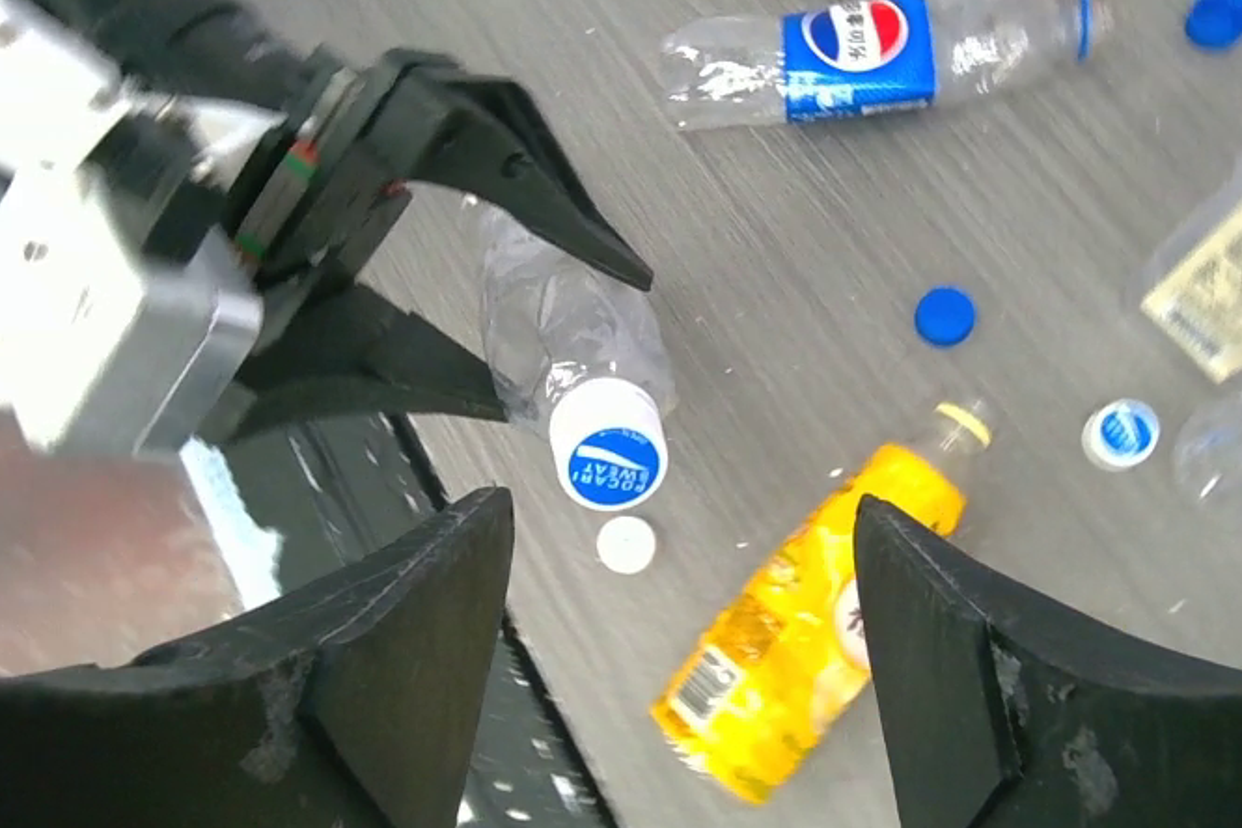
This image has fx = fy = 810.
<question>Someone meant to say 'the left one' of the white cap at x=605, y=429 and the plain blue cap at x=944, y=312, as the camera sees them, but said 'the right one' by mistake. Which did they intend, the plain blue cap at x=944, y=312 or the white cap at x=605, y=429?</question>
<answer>the white cap</answer>
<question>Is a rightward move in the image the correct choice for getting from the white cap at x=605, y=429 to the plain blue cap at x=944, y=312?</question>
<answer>yes</answer>
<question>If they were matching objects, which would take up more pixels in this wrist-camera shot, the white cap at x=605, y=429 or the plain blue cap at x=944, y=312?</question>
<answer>the white cap</answer>
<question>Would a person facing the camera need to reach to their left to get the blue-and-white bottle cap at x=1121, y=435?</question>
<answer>yes</answer>
